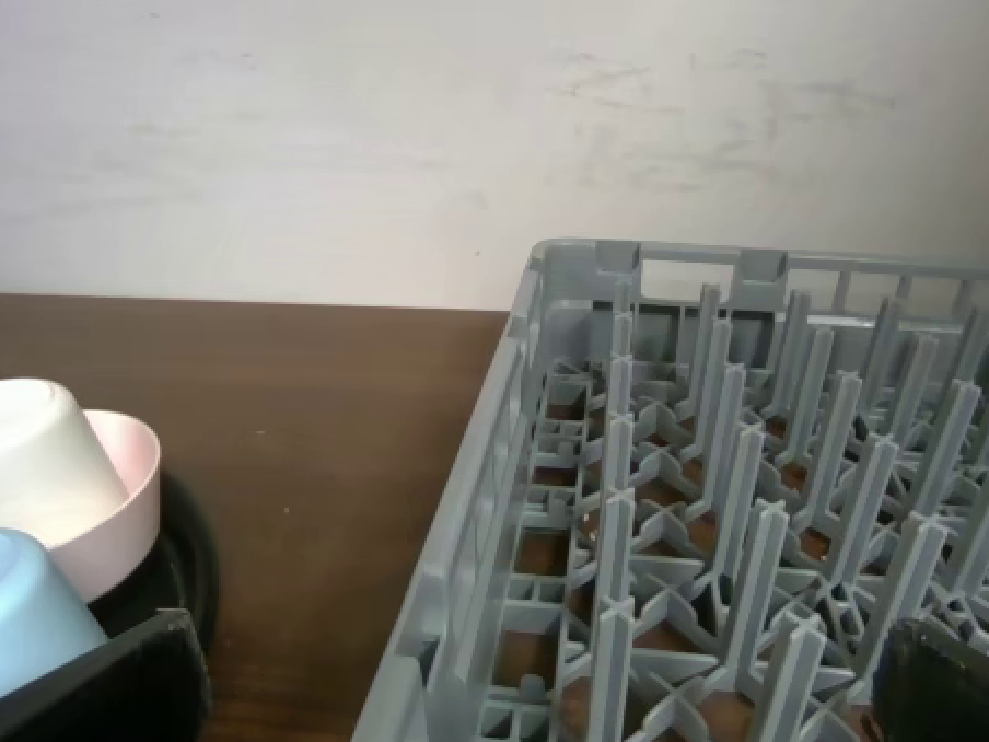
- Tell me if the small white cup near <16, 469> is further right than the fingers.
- nope
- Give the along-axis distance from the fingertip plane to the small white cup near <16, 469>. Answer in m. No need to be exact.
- About 0.18 meters.
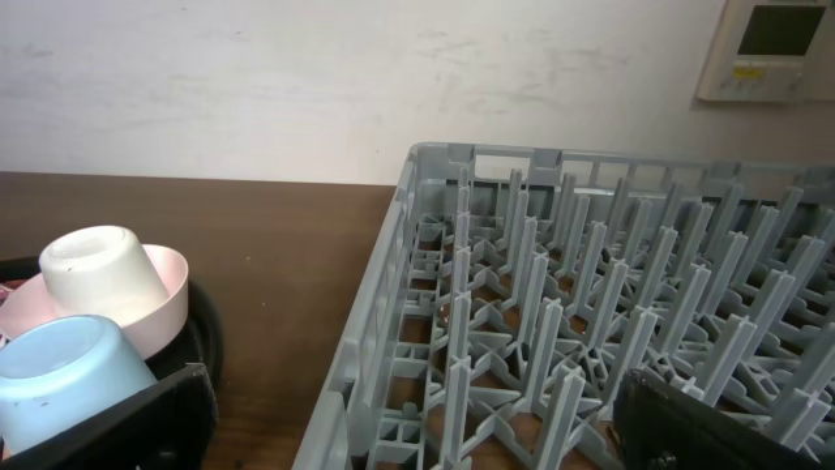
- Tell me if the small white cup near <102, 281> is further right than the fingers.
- nope
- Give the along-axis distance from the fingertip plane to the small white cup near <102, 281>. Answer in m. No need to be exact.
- About 0.18 meters.
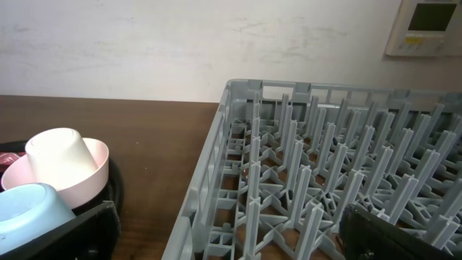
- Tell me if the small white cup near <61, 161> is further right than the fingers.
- nope
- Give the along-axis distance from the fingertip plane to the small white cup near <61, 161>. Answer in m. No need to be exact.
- About 0.18 meters.
